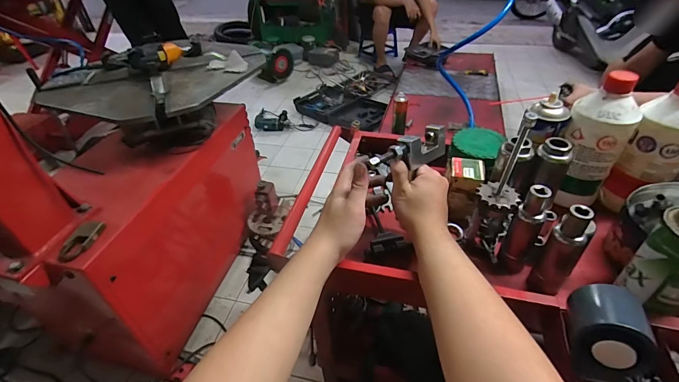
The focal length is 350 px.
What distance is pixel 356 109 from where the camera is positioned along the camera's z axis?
246.5cm

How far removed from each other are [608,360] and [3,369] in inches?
63.95

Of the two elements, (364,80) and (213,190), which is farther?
(364,80)

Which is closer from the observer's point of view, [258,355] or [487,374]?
[487,374]

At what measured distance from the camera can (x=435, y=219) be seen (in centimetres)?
45.9

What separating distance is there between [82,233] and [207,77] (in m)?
0.562

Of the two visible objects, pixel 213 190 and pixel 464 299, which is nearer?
pixel 464 299

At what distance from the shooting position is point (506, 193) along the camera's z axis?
49.4 centimetres

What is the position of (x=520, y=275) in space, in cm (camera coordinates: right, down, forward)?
(27.1, 12.6, 52.5)

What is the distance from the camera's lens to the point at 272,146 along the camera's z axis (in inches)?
87.97

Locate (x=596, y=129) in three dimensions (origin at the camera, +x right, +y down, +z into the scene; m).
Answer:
(0.392, -0.094, 0.535)

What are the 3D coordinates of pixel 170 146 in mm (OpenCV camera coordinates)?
(-501, -132, 1041)

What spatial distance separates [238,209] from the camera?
1.542 metres

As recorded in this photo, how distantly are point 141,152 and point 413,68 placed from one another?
6.943ft

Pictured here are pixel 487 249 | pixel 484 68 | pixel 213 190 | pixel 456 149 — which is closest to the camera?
pixel 487 249

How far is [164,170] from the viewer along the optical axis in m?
1.007

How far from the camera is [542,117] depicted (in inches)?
22.25

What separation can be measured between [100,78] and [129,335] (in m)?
0.798

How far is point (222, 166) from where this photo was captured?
144.3 centimetres

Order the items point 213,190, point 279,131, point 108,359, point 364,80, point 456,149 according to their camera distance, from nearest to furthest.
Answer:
point 456,149, point 108,359, point 213,190, point 279,131, point 364,80

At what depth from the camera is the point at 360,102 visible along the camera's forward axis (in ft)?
8.437

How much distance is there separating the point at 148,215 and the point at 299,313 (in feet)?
2.361

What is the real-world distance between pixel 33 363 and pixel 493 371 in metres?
1.505
